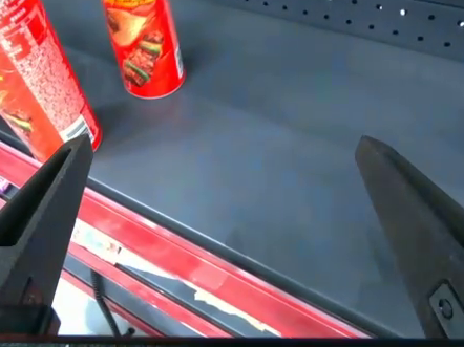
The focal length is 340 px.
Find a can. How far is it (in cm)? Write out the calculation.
Position in the image: (138, 13)
Edge pixels: (110, 38), (174, 23)
Span in the image = sqrt((174 - 110)^2 + (38 - 23)^2) = 66 px
Physical span: about 5.5 cm
Depth = focal length * physical span / span in the image = 340 * 5.5 / 66 = 28.3 cm
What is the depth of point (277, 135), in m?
0.30
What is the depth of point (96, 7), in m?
0.45
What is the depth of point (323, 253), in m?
0.23
